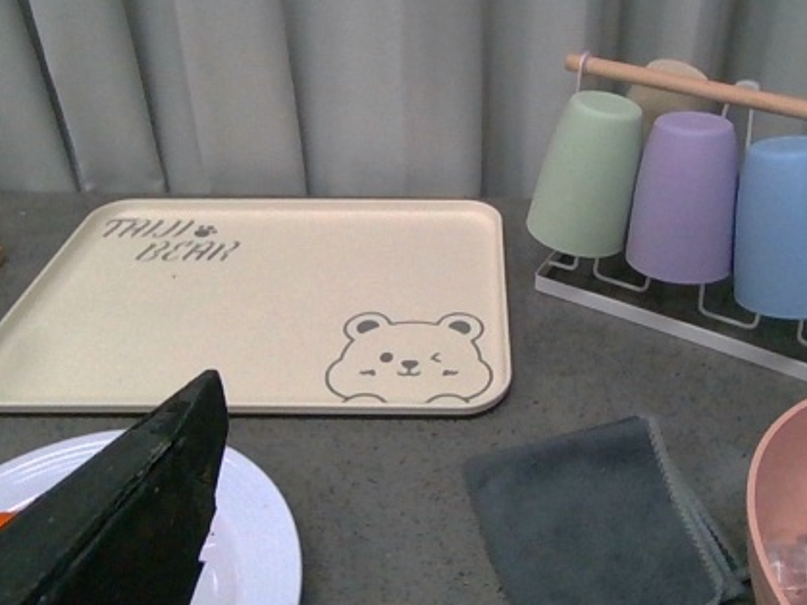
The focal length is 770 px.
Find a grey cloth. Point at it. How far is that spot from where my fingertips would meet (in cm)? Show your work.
Where the fingertips would meet: at (525, 390), depth ≈ 10.0 cm
Grey cloth: at (609, 526), depth ≈ 42.4 cm
Forward = object depth − fingertip depth = 42.4 − 10.0 = 32.4 cm
Right of the fingertips ≈ 7.2 cm
Down from the fingertips ≈ 14.9 cm
Straight-line distance = √(forward² + right² + down²) = √(32.4² + 7.2² + 14.9²) = 36.4 cm
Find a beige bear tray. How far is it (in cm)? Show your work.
Position in the image: (243, 307)
Edges: (15, 305), (508, 309)
Apparent size = √((508 − 15)² + (309 − 305)²) = 493 px
Physical size ≈ 39.0 cm
Distance from the camera = focal length × physical size ÷ apparent size = 770 × 39.0 ÷ 493 = 60.9 cm
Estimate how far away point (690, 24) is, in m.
0.69
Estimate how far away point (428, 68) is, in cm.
70.7
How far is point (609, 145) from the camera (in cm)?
54.4
